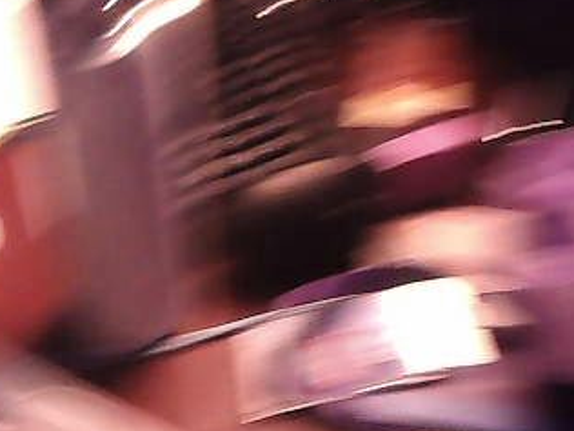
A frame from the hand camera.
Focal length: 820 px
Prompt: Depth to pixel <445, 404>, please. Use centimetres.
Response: 41.3 cm, roughly.

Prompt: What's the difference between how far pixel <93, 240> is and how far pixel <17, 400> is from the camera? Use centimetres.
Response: The gap is 6.1 cm.

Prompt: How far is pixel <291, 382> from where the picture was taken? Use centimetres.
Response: Roughly 43.0 cm from the viewpoint.

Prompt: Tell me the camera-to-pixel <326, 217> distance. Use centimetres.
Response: Maybe 49.2 cm.

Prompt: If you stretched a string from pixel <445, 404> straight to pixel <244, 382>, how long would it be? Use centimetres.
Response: It's about 10.4 cm.

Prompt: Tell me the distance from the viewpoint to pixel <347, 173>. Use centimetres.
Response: It's about 49.8 cm away.

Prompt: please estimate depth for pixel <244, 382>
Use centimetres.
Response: Maybe 43.6 cm.

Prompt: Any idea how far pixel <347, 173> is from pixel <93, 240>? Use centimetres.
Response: 16.0 cm

